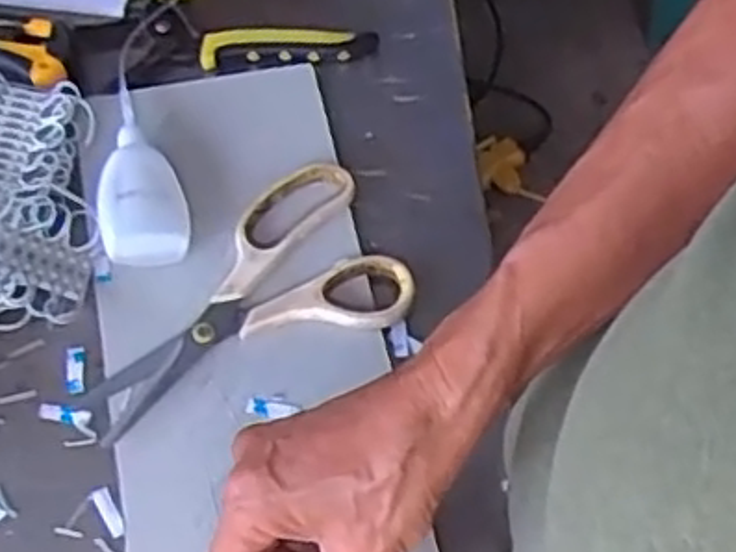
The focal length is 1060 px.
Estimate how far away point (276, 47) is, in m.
0.615
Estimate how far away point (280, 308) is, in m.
0.540
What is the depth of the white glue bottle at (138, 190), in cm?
56.3
